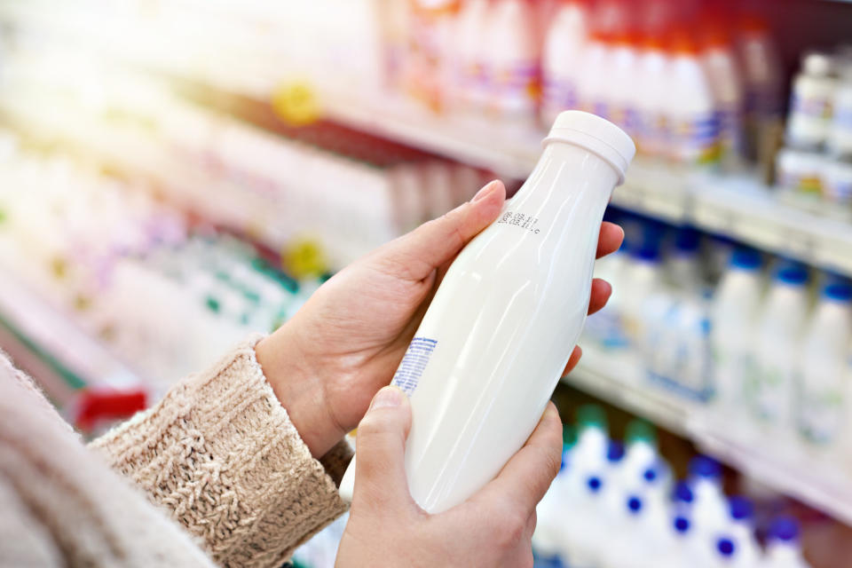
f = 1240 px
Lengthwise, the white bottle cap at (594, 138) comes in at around 4.0cm.
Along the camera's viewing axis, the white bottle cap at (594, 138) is 58.2cm out.
